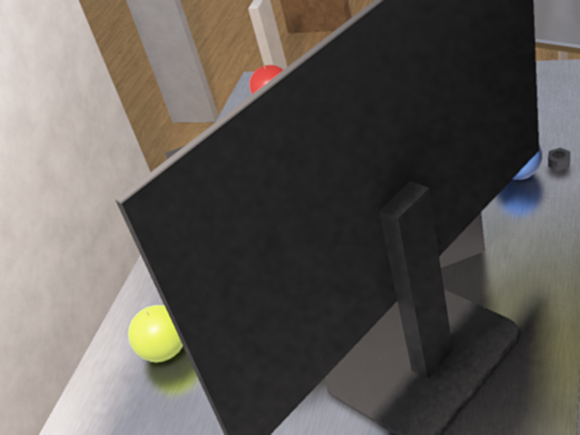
I want to know how far the surface at (264, 60) is from the camera.
(A) 5914 mm (B) 27922 mm (C) 12850 mm (D) 2721 mm

(D)

Does the camera see the nut at (559, 159) from a shorter distance than the monitor at (347, 218)?
(A) Yes (B) No

(B)

i need the depth for the surface at (325, 381)
(A) 1082 mm (B) 630 mm (C) 1857 mm (D) 367 mm

(A)

